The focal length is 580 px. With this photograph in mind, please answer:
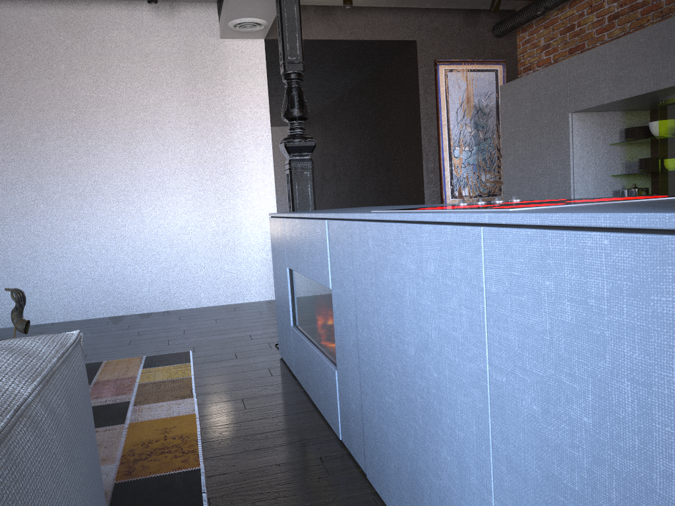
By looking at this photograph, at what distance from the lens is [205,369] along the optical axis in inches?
128

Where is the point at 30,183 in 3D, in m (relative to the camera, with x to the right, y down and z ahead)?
(-2.60, -0.62, 4.95)

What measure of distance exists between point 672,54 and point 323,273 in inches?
103

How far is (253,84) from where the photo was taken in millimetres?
5371

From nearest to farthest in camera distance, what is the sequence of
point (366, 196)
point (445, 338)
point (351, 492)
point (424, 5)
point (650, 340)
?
point (650, 340)
point (445, 338)
point (351, 492)
point (424, 5)
point (366, 196)

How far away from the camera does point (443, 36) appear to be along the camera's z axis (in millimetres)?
5817

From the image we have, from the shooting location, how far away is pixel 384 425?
1.61 metres

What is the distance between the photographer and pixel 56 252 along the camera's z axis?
504 centimetres

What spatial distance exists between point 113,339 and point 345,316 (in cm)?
285

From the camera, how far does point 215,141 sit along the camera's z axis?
5.32 meters

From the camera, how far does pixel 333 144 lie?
9.10 meters

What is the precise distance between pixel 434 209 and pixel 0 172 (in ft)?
15.5

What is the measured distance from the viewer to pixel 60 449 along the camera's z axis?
2.76 ft

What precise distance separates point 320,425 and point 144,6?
4281 mm

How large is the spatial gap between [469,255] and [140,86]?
15.6ft

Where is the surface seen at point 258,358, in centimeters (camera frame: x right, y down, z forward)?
(-46, 60, 341)

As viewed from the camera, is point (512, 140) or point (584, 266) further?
point (512, 140)

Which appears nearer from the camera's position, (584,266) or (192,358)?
(584,266)

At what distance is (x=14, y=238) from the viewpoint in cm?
495

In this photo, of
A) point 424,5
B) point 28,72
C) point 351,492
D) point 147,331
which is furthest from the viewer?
point 424,5

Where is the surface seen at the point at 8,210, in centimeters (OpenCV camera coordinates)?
(-277, -39, 492)

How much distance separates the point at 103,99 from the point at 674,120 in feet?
14.5

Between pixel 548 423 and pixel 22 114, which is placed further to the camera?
pixel 22 114
